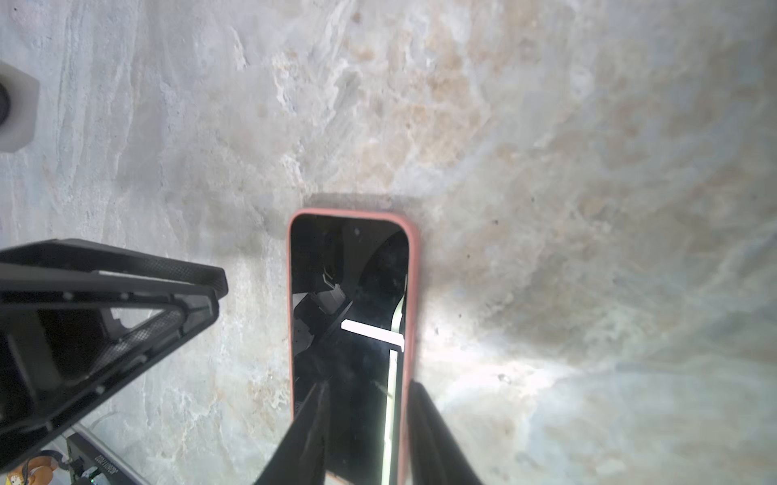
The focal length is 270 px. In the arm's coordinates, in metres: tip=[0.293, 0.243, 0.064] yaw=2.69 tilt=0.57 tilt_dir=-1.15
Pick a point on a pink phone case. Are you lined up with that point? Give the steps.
Pink phone case: pixel (381, 216)
Where the gripper would land: (403, 345)
Gap right in the image ~ -0.009 m
Gap up in the image ~ 0.058 m
Image right, in the arm's axes = (cos(yaw), sin(yaw)) = (cos(2.69), sin(2.69)) = (-0.900, 0.436)
Image up, in the arm's axes = (-sin(yaw), cos(yaw)) = (-0.436, -0.900)
Move = gap right * image right + gap up * image up = -0.009 * (-0.900, 0.436) + 0.058 * (-0.436, -0.900) = (-0.017, -0.056) m
New position = tip + move = (0.293, 0.243) + (-0.017, -0.056) = (0.276, 0.187) m
Length of the move = sqrt((-0.017)**2 + (-0.056)**2) = 0.059 m
Lined up (within 0.02 m)? 0.059 >= 0.02, so no
